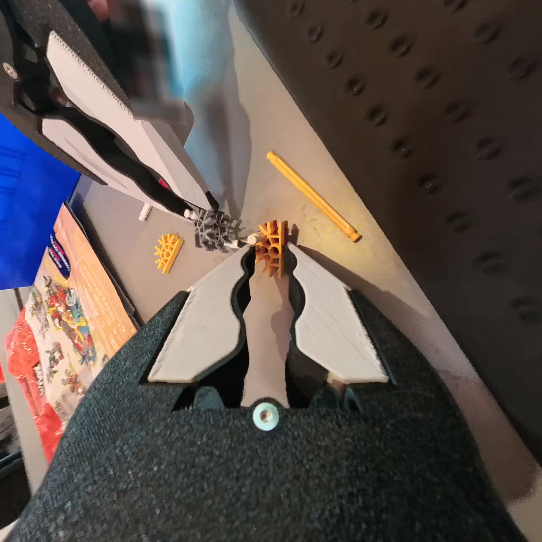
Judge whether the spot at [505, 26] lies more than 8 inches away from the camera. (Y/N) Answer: N
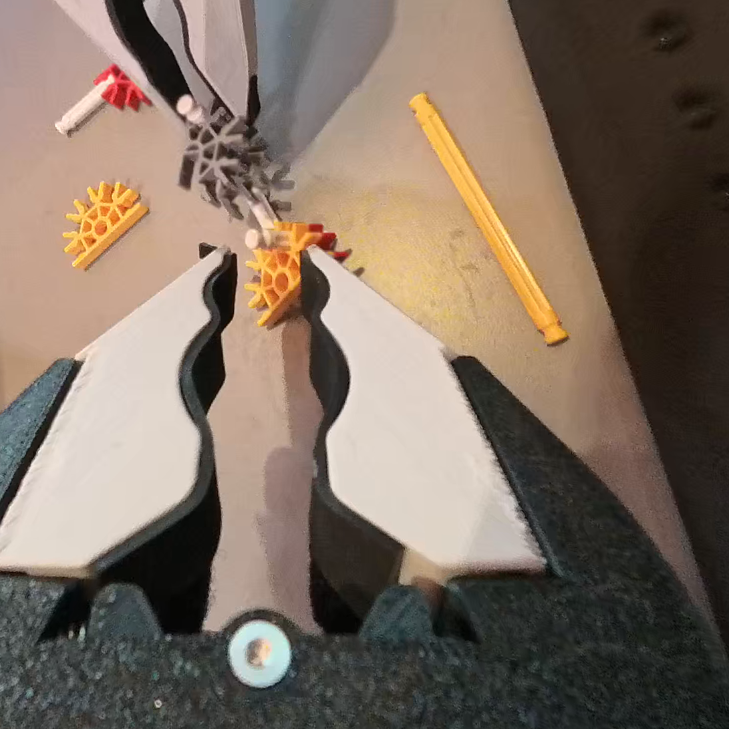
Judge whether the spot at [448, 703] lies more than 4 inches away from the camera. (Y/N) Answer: N
